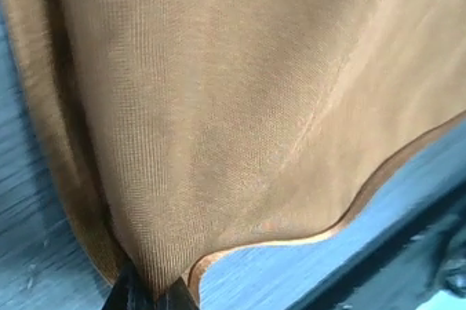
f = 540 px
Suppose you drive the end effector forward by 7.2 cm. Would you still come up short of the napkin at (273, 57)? no
